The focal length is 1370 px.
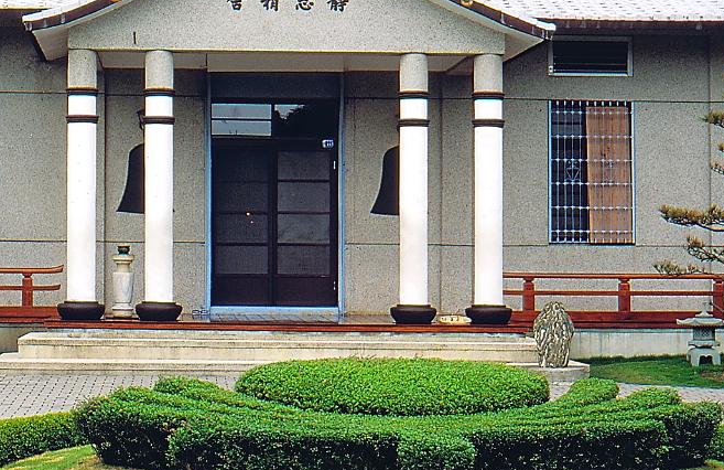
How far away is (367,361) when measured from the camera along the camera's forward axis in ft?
33.2

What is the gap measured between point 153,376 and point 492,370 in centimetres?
701

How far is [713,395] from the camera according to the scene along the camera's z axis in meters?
15.5

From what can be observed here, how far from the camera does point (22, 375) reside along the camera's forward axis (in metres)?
15.8

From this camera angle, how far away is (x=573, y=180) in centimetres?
1963

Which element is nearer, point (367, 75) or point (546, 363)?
point (546, 363)

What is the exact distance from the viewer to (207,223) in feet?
63.4

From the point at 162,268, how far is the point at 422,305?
330 centimetres

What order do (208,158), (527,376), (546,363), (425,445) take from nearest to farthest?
(425,445) → (527,376) → (546,363) → (208,158)

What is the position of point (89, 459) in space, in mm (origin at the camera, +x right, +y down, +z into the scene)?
(-1807, 1490, 9028)

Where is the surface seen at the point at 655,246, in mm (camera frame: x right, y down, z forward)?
(4134, 161, 19657)

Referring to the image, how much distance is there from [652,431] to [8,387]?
869 centimetres

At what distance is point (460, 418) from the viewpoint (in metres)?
8.49

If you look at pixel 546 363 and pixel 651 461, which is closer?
pixel 651 461

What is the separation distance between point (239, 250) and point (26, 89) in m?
3.77

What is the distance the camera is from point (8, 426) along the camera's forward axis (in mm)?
9581

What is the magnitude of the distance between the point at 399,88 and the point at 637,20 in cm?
342

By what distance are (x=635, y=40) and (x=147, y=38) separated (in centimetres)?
707

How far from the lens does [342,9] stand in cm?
1717

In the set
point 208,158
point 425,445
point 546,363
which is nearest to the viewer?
point 425,445

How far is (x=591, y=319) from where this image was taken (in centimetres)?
1848

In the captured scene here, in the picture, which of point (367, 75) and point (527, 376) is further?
point (367, 75)

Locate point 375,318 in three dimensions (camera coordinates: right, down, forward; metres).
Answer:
(0.18, 1.15, 19.09)
